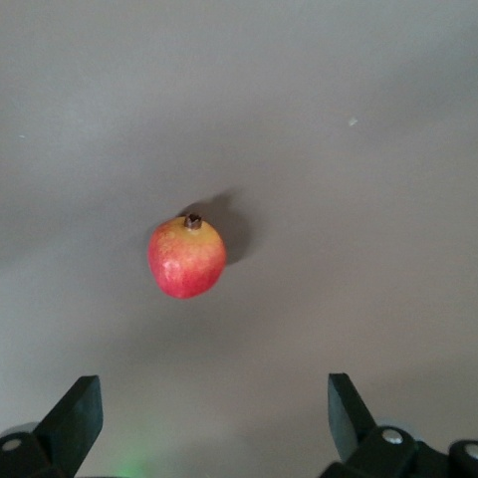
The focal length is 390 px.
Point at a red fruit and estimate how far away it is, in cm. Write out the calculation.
Location: (185, 251)
Edge pixels: (170, 220), (204, 292)
Apparent size = √((204 - 170)² + (292 - 220)²) = 80 px
Real size ≈ 7.5 cm
Distance from the camera = focal length · real size / apparent size = 390 · 7.5 / 80 = 36.6 cm
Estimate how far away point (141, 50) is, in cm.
32.8
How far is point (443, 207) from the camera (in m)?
0.375
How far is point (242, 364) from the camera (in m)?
0.493
